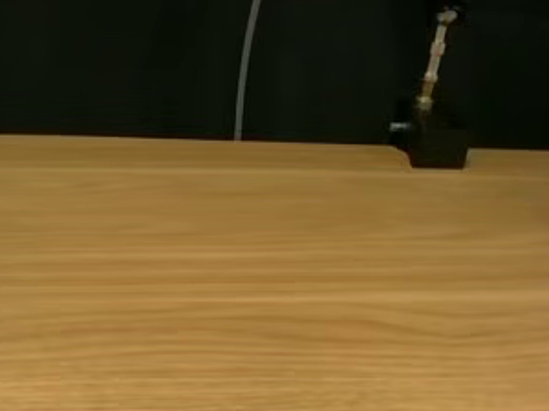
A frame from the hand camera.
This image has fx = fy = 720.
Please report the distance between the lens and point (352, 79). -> 0.721 m
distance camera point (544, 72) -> 0.765 m
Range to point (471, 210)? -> 0.550 m
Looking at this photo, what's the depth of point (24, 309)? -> 0.366 m
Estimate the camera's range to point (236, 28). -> 0.684 m
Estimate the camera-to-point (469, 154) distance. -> 0.658 m
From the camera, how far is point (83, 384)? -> 0.320 m
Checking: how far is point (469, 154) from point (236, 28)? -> 0.238 m
